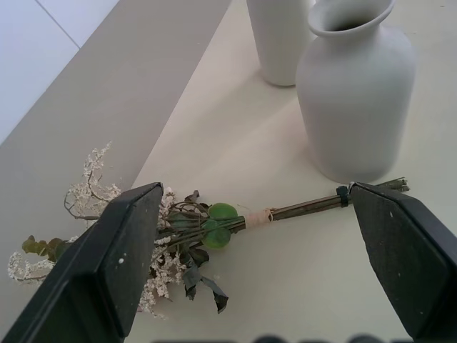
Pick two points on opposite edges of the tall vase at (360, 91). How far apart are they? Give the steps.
Physical size: about 7.4 cm
Edges: (297, 91), (411, 91)
Size in pixels = 411 - 297 = 114 px
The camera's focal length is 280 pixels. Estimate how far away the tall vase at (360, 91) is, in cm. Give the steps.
Depth = focal length * physical size / size in pixels = 280 * 7.4 / 114 = 18.2 cm
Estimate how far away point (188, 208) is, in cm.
26.2
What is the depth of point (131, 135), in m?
0.415
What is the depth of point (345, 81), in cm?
17.1
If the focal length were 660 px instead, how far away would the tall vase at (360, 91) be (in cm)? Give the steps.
Depth = focal length * physical size / size in pixels = 660 * 7.4 / 114 = 42.8 cm
